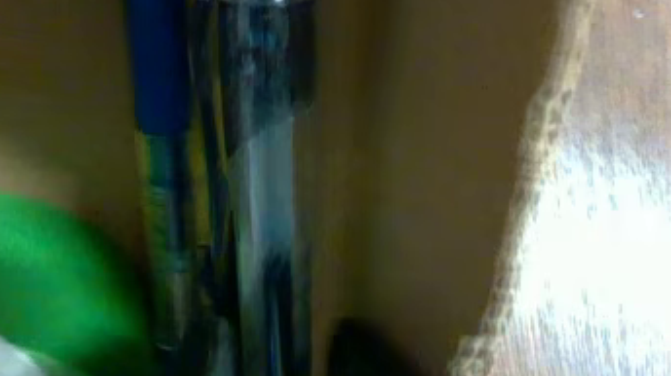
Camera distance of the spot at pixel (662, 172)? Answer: 19.9 centimetres
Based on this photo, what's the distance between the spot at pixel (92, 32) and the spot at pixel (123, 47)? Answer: 0.7 centimetres
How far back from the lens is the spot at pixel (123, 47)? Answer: 13.7 centimetres
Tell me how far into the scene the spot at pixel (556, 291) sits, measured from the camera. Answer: 21.1 centimetres
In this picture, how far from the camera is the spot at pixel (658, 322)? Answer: 23.2 centimetres
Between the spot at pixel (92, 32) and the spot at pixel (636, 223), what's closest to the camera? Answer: The spot at pixel (92, 32)
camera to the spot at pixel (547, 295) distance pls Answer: 21.1 centimetres
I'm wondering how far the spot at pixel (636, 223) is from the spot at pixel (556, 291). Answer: 3.3 centimetres
